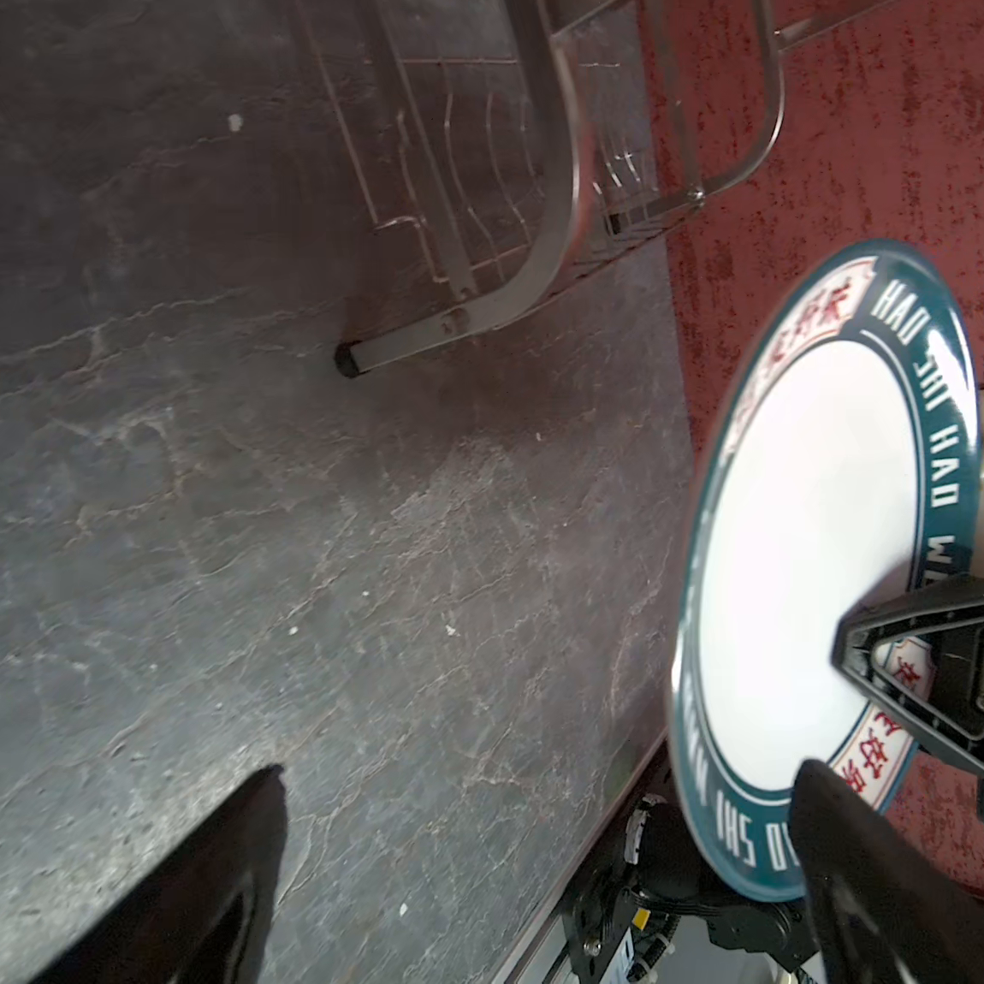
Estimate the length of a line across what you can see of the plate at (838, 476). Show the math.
True size ≈ 17.1 cm
Opposite edges: (782, 900), (872, 242)
Apparent size = √((872 - 782)² + (900 - 242)²) = 664 px
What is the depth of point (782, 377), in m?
0.151
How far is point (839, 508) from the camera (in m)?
0.189
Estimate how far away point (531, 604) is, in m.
0.386
